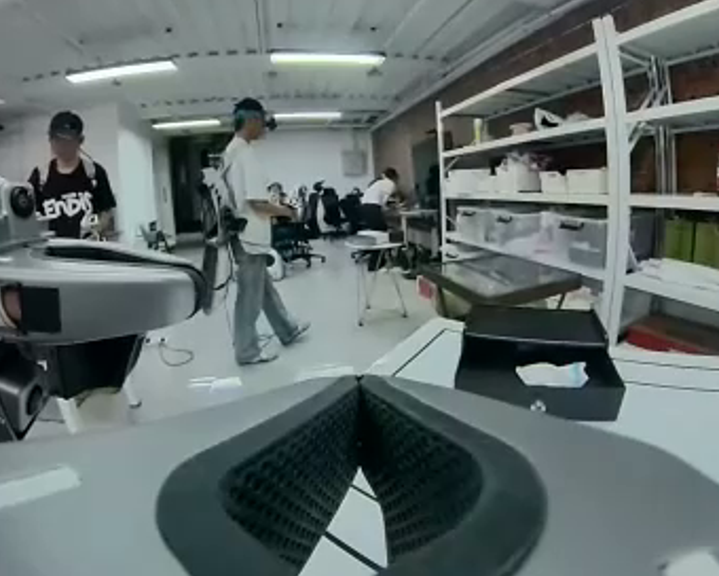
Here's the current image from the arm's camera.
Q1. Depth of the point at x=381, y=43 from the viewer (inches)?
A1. 124.9 inches

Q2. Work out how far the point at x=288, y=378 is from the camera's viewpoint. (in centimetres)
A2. 202.1 centimetres

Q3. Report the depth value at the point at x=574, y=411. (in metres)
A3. 0.410 metres

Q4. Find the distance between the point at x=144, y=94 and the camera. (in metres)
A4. 3.868 metres

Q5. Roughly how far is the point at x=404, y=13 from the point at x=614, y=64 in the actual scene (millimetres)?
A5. 2311 millimetres

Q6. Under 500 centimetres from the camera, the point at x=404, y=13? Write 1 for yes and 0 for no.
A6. 1

